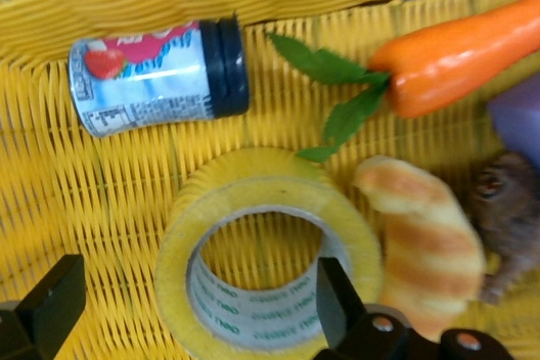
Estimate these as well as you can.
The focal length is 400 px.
To face the yellow woven tray at pixel x=19, y=189 head-on, the hand should translate 4.1 inches to the left and 0.7 inches up.
Per the wrist feed, pointing the jaws at the tape at pixel x=224, y=324 needs a move down.
Seen from the wrist camera, the tape at pixel x=224, y=324 is offset from the fingertips by 0.3 inches to the right.
The tape at pixel x=224, y=324 lies ahead of the gripper tips, along the gripper axis, by 1.6 inches.
